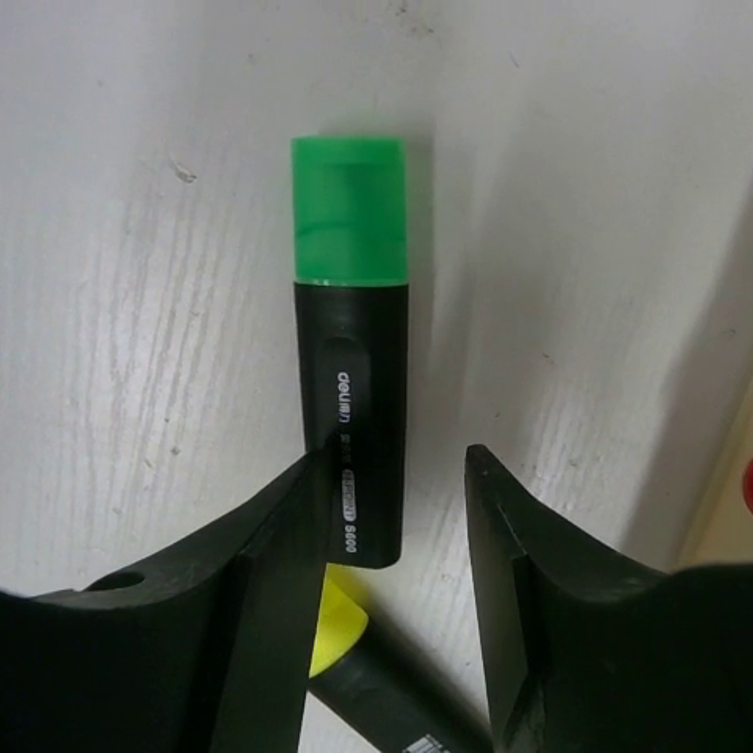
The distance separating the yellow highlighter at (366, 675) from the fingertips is 6.3 centimeters.
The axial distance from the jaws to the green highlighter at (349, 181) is 3.4 centimeters.
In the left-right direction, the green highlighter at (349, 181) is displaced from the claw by 1.0 centimeters to the left.
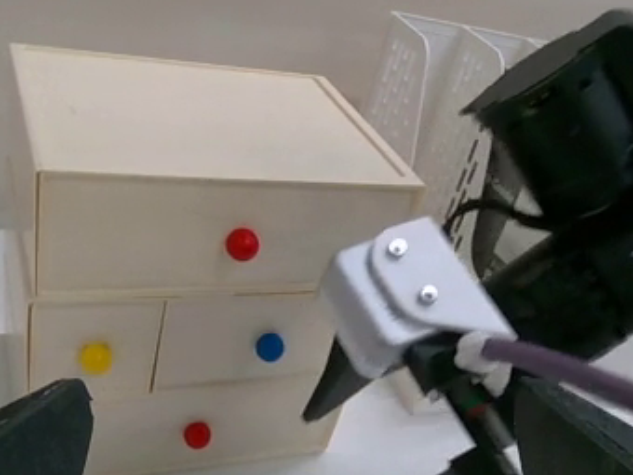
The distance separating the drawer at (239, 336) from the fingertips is 32.2 centimeters.
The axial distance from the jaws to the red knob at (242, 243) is 20.9 centimeters.
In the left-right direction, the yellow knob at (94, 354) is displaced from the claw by 12.9 centimeters to the left.
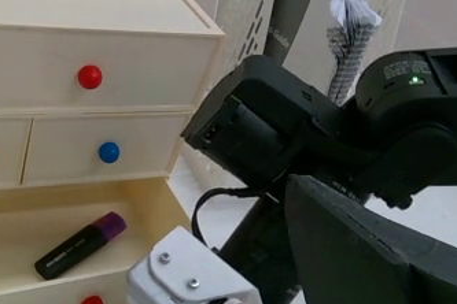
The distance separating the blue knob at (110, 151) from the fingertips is 32.7 centimeters.
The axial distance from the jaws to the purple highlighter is 16.9 centimeters.
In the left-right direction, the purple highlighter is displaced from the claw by 4.7 centimeters to the left.
